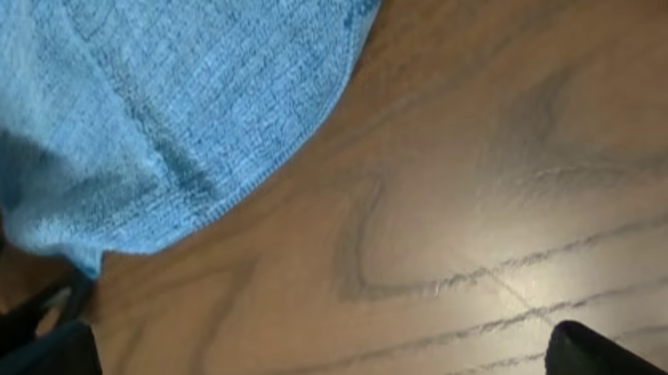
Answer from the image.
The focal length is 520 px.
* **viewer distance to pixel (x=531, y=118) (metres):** 0.167
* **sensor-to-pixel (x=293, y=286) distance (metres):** 0.241
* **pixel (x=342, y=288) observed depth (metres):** 0.227
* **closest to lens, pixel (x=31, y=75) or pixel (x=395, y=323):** pixel (x=395, y=323)
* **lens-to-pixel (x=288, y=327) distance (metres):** 0.252
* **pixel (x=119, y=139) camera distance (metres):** 0.255
